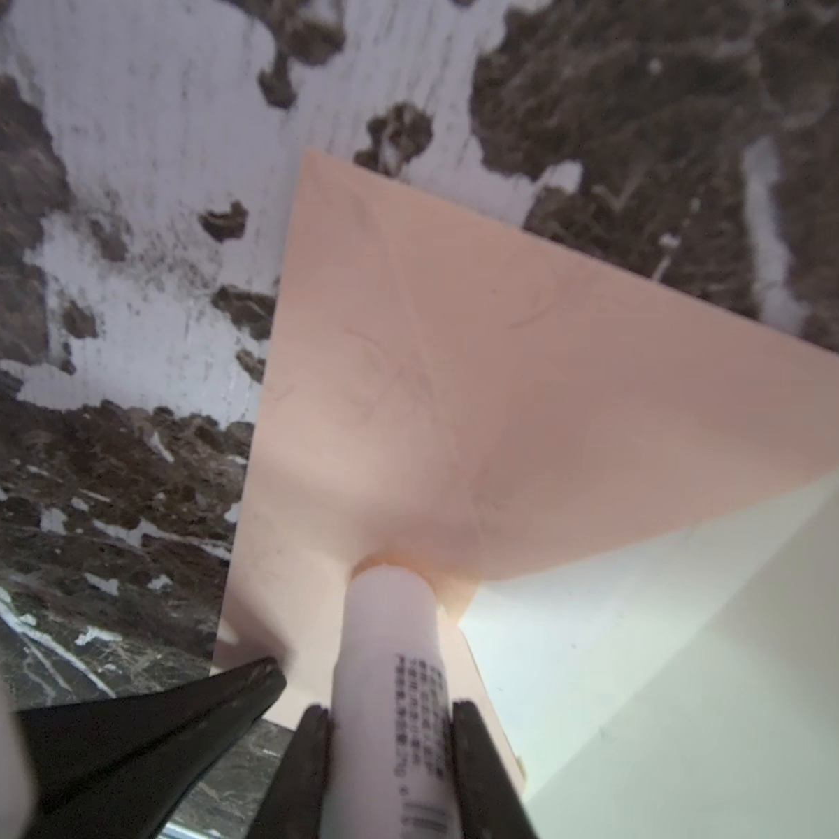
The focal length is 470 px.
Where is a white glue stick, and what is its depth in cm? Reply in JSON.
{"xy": [391, 758], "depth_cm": 8.0}
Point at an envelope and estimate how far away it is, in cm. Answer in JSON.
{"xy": [717, 531], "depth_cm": 9.7}
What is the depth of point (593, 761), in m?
0.135
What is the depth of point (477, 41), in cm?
7.0
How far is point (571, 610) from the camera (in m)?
0.114
